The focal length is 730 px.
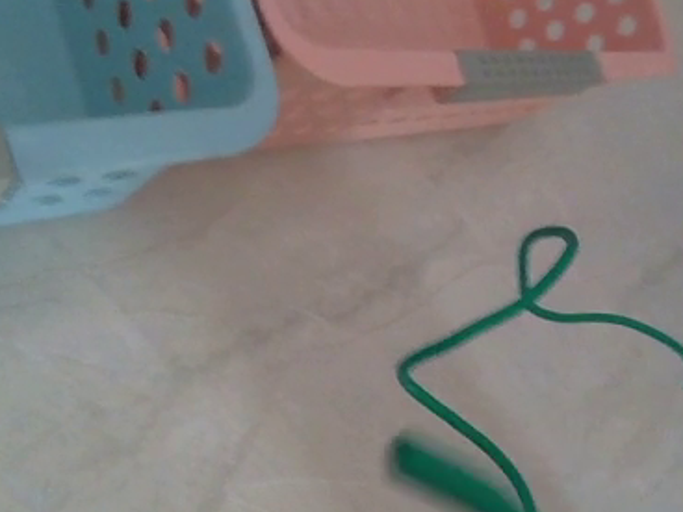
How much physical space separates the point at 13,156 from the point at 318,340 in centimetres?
14.8

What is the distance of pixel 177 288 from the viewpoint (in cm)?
23.6

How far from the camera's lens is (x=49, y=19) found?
23.2 centimetres

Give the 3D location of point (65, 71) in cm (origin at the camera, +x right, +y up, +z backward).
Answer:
(-8.5, 5.7, -23.1)

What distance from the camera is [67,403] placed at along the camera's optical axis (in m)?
0.206

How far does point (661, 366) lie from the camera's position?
0.394 meters

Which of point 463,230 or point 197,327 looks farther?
point 463,230

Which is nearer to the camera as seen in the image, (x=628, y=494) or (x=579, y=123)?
(x=628, y=494)

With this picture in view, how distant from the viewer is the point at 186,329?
0.768 feet

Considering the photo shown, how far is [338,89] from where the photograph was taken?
22.4 centimetres

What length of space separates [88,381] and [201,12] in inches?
4.23

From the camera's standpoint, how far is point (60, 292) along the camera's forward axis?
8.42 inches

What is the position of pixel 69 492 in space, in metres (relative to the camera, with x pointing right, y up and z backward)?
(-0.076, -0.066, -0.198)

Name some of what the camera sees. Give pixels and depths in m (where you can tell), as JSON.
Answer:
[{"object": "blue basket", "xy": [134, 158], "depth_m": 0.148}, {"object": "green cable", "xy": [633, 327]}]

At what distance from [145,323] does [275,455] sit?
0.201 feet

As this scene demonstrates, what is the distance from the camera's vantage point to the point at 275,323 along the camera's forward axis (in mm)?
255

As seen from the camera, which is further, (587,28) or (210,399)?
(587,28)

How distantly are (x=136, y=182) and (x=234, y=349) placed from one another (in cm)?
6.7
